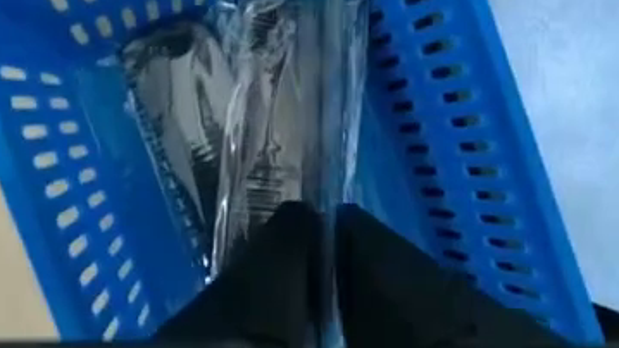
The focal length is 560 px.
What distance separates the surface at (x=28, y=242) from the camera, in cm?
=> 10.8 centimeters
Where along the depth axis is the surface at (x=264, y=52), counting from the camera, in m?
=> 0.149 meters
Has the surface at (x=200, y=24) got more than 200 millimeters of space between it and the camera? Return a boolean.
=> false
